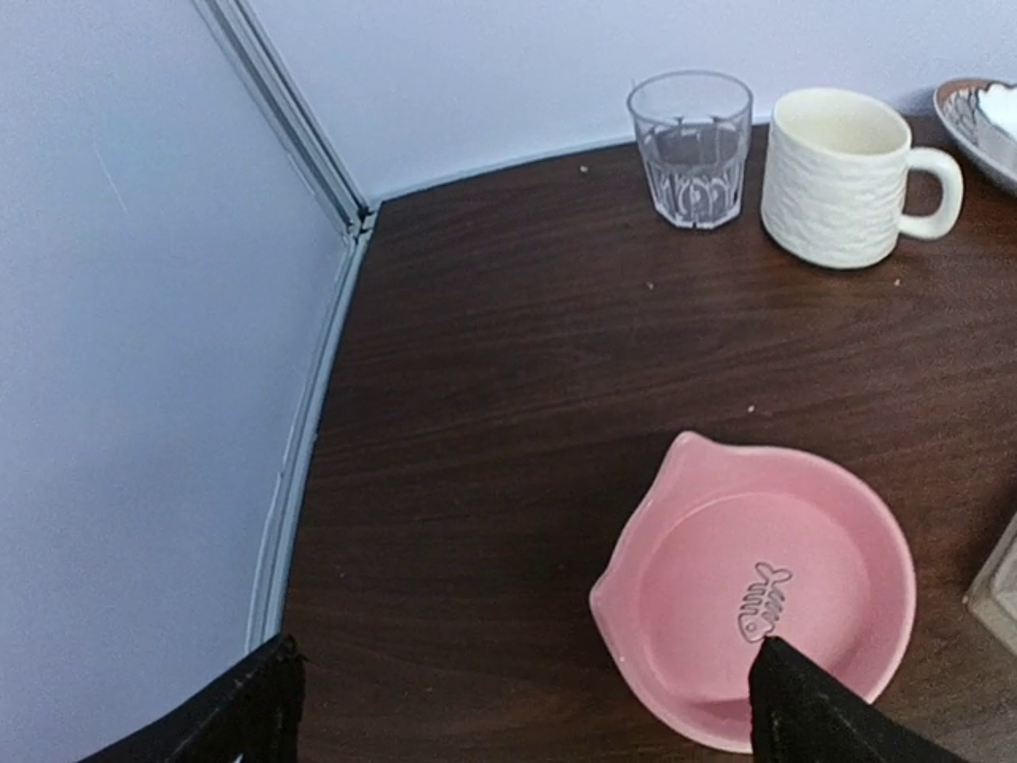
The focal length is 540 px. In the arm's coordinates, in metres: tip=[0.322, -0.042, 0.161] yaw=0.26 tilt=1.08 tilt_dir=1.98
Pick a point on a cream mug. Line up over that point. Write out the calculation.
Cream mug: at (842, 158)
Going straight down, the gripper lands at: (618, 707)
Gap right in the image ≈ 0.164 m
Gap up in the image ≈ 0.237 m
Image right, in the arm's axes = (cos(yaw), sin(yaw)) = (cos(0.26), sin(0.26)) = (0.966, 0.257)
Image up, in the arm's axes = (-sin(yaw), cos(yaw)) = (-0.257, 0.966)
Move = gap right × image right + gap up × image up = 0.164 × (0.966, 0.257) + 0.237 × (-0.257, 0.966) = (0.098, 0.271) m
Goal = tip + move = (0.322, -0.042) + (0.098, 0.271) = (0.420, 0.229) m
Length of the move = √(0.098² + 0.271²) = 0.288 m
Already lined up (within 0.02 m)? 0.288 ≥ 0.02, so no
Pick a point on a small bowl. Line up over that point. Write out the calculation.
Small bowl: at (750, 544)
Going straight down, the gripper lands at: (618, 707)
Gap right in the image ≈ 0.067 m
Gap up in the image ≈ 0.066 m
Image right, in the arm's axes = (cos(yaw), sin(yaw)) = (cos(0.26), sin(0.26)) = (0.966, 0.257)
Image up, in the arm's axes = (-sin(yaw), cos(yaw)) = (-0.257, 0.966)
Move = gap right × image right + gap up × image up = 0.067 × (0.966, 0.257) + 0.066 × (-0.257, 0.966) = (0.048, 0.081) m
Goal = tip + move = (0.322, -0.042) + (0.048, 0.081) = (0.370, 0.039) m
Length of the move = √(0.048² + 0.081²) = 0.094 m
Already lined up (within 0.02 m)? 0.094 ≥ 0.02, so no
